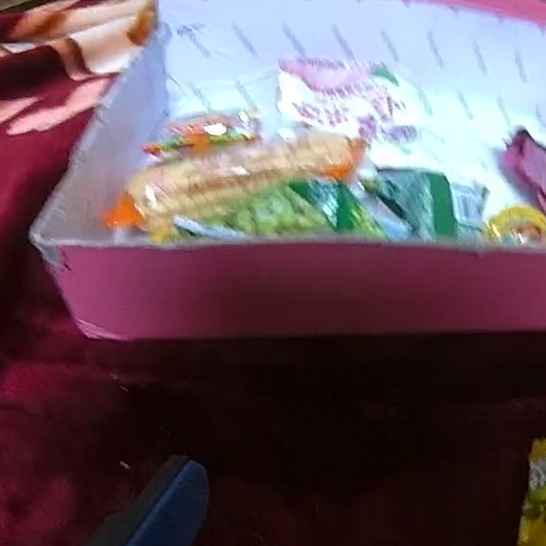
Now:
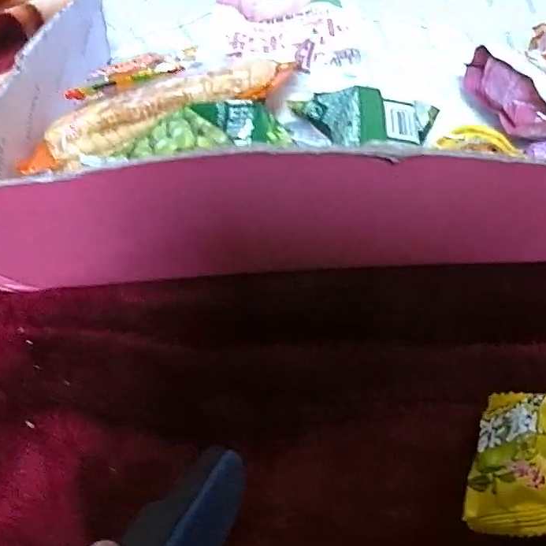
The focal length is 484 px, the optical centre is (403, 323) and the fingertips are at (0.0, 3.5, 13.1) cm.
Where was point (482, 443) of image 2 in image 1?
[533, 481]
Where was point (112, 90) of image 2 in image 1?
[189, 150]
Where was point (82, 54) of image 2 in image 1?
[148, 107]
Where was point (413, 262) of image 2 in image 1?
[471, 330]
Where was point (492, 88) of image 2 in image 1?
[530, 168]
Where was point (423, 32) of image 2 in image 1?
[463, 106]
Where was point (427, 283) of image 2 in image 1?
[482, 347]
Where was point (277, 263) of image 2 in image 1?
[357, 327]
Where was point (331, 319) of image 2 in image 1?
[401, 378]
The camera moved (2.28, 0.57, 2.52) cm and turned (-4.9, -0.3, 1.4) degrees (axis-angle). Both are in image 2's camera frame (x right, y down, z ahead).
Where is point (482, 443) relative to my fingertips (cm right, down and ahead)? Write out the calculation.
In image 1: (533, 481)
Lens distortion: too large to triangulate
Estimated depth ≈ 12.9 cm
Right of the camera = (x - centre x) × depth / focal length = (482 - 403) × 12.9 / 484 = 2.1 cm
Down from the camera = (y - centre y) × depth / focal length = (443 - 323) × 12.9 / 484 = 3.2 cm
Offset = (right, down, depth) - fingertips = (2.1, 3.2, 12.9) - (0.0, 3.5, 13.1) = (2.1, -0.3, -0.2) cm
Between the fingers? maybe
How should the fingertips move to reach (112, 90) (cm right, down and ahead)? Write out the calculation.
In image 1: (189, 150)
Lens distortion: too large to triangulate
Estimated depth ≈ 14.5 cm
Right of the camera ≈ -11.2 cm
Down from the camera ≈ -9.0 cm
Offset = (right, down, depth) - fingertips = (-11.2, -9.0, 14.5) - (0.0, 3.5, 13.1) = (-11.2, -12.5, 1.4) cm
Between the fingers? no
